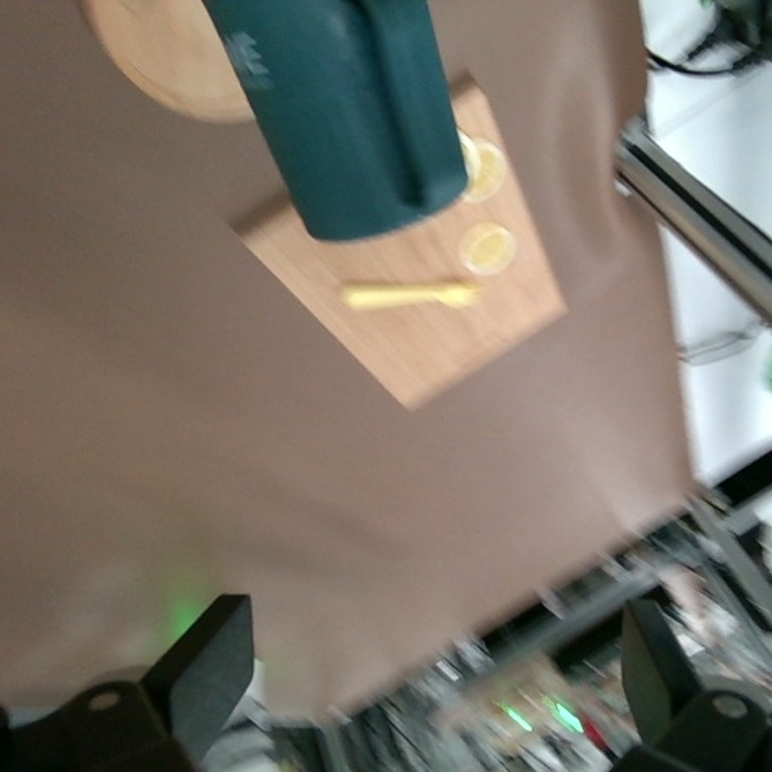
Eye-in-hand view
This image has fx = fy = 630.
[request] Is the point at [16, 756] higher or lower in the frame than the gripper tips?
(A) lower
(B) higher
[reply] A
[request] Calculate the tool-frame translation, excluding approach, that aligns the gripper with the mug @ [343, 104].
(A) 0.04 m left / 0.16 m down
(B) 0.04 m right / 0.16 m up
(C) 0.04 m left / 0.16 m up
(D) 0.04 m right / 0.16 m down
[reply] C
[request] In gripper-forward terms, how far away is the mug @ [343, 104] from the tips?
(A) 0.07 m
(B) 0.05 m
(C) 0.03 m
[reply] A
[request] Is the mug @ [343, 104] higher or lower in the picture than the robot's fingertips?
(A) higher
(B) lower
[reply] A
